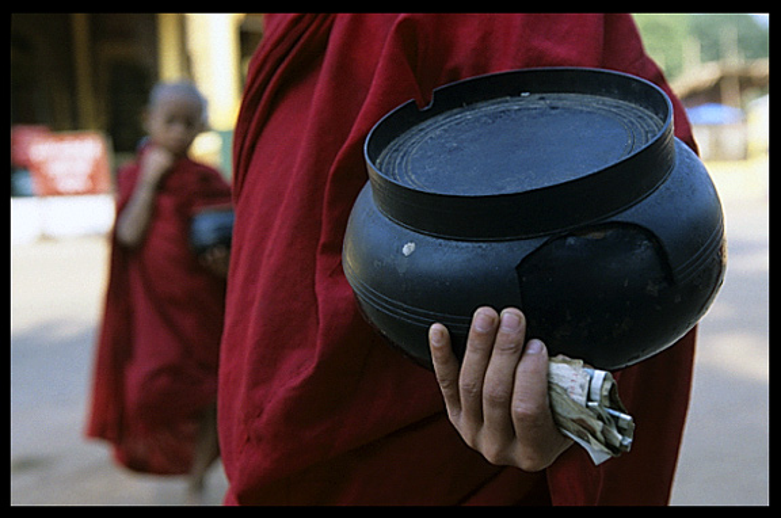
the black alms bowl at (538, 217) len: 24.1 cm
